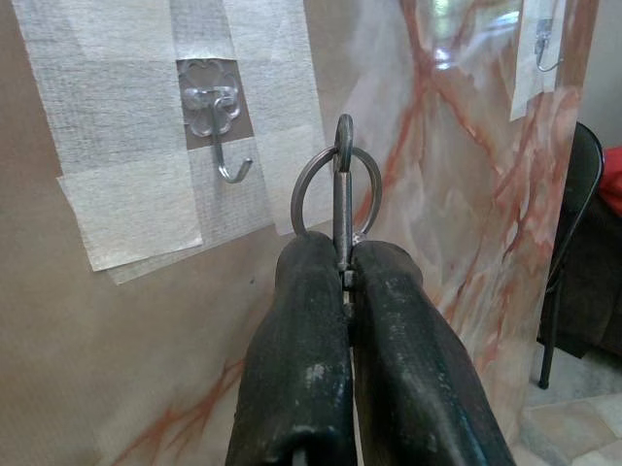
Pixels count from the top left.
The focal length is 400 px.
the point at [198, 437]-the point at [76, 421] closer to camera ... The point at [76, 421].
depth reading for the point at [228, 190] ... 13 cm.
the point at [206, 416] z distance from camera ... 15 cm.
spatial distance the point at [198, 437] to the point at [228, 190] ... 10 cm.
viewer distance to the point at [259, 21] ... 12 cm.
